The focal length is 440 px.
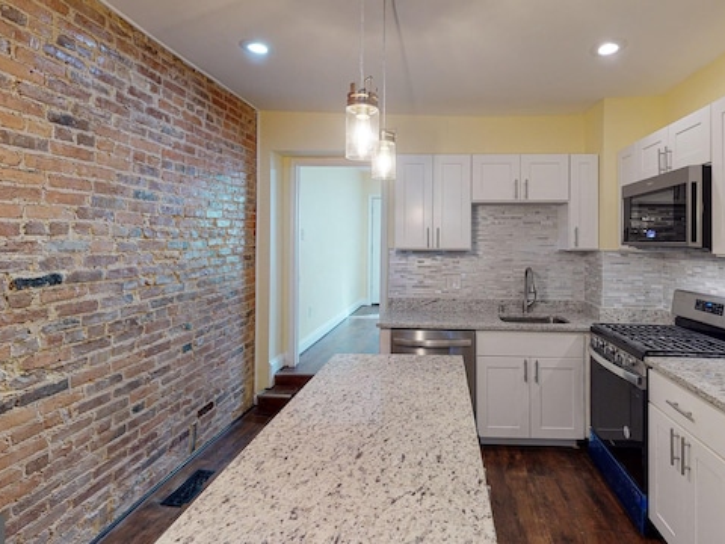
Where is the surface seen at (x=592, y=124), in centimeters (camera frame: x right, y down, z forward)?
(183, -116, 330)

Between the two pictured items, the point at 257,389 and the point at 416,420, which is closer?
the point at 416,420

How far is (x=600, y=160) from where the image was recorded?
315 centimetres

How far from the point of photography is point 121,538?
2234 mm

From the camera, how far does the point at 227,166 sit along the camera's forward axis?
11.0ft

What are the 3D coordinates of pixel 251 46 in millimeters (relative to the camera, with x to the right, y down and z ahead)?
(-620, -1285, 2553)

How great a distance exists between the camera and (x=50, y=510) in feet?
6.32

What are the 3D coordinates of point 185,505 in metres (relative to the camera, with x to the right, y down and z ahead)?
(-0.96, 1.27, 2.48)

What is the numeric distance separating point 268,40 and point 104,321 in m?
1.69

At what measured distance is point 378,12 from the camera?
211 cm

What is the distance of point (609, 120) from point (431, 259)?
5.64ft

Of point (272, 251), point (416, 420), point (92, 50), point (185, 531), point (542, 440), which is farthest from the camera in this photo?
point (272, 251)

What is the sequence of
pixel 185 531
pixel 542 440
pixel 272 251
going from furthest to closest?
pixel 272 251, pixel 542 440, pixel 185 531

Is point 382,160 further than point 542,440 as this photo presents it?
No

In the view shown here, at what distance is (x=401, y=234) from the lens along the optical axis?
3507 mm

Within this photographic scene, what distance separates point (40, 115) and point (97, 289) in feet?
2.49

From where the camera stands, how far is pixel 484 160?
3.37 meters

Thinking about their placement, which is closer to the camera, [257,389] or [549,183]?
[549,183]

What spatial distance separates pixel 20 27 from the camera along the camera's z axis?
1.79 meters

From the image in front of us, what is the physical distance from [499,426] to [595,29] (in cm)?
254

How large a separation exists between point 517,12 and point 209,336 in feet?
8.82

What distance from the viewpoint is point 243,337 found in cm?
365

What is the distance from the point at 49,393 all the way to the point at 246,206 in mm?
2082
